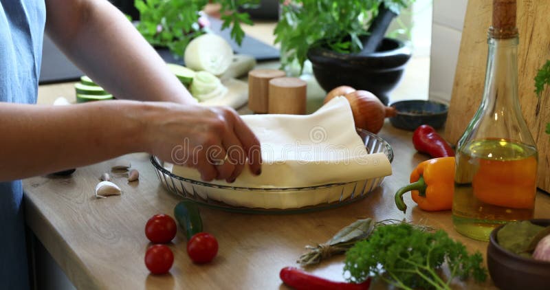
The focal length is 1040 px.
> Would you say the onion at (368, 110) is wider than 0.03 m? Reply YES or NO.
YES
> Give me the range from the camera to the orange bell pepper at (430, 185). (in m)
1.16
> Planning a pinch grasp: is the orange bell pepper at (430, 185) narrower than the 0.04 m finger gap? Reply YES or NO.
NO
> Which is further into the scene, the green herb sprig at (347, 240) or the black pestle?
black pestle
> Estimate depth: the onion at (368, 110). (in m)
1.36
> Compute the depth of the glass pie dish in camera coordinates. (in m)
1.14
